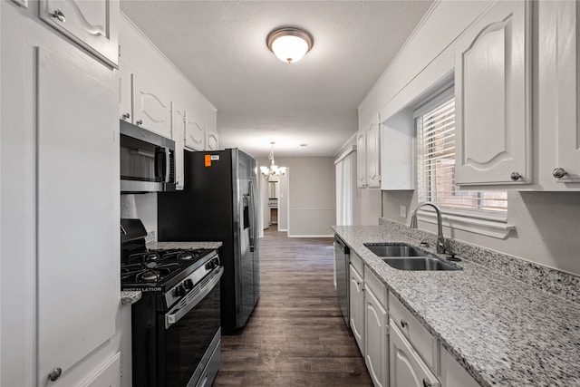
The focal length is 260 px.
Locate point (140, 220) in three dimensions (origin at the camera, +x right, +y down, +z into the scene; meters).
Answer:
(-1.24, 0.23, 2.16)

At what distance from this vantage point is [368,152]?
2.86m

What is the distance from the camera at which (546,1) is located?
2.59 feet

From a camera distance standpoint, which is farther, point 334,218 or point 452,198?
point 334,218

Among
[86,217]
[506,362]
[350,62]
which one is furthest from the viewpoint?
[350,62]

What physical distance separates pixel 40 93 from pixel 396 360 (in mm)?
1731

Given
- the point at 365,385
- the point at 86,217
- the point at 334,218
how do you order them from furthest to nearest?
the point at 334,218, the point at 365,385, the point at 86,217

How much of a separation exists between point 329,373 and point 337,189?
5.57 meters

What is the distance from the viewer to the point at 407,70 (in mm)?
2002

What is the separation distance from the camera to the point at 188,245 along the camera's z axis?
2.29 m

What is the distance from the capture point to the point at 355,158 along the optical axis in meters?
5.33

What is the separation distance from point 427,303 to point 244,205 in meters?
1.93

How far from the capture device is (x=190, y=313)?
1452 mm

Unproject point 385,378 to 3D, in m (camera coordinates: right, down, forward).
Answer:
(0.52, 1.01, 1.41)

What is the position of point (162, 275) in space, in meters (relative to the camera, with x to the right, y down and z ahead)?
(-0.68, 0.44, 1.37)

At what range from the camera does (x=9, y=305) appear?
639 millimetres

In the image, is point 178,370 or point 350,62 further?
point 350,62

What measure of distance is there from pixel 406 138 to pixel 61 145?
2.49 metres

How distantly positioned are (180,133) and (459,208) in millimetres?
2370

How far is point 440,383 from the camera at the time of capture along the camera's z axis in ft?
2.84

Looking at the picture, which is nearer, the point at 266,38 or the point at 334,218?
the point at 266,38

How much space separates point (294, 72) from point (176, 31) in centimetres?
102

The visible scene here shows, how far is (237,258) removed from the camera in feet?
8.02
